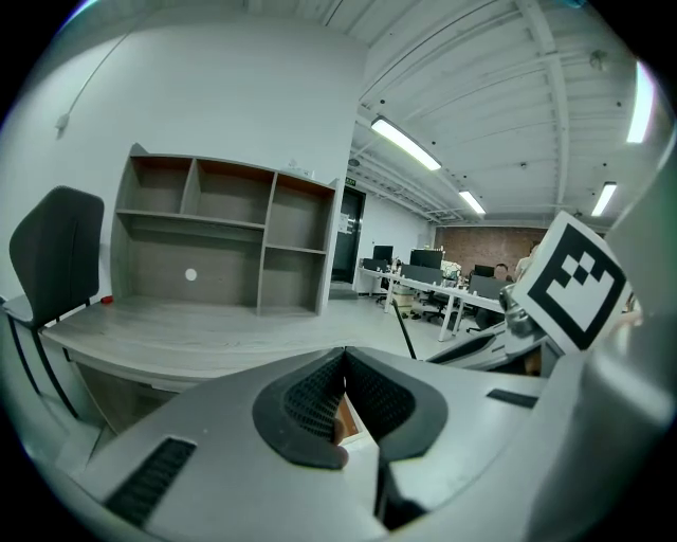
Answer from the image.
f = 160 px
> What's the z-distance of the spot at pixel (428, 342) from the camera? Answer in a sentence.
The camera is 6.3 feet from the spot at pixel (428, 342).
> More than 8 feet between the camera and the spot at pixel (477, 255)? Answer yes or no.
Yes
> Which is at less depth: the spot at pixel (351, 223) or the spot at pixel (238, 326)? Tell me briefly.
Closer: the spot at pixel (238, 326)
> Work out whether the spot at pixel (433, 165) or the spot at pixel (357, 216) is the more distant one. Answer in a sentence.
The spot at pixel (357, 216), it's more distant.
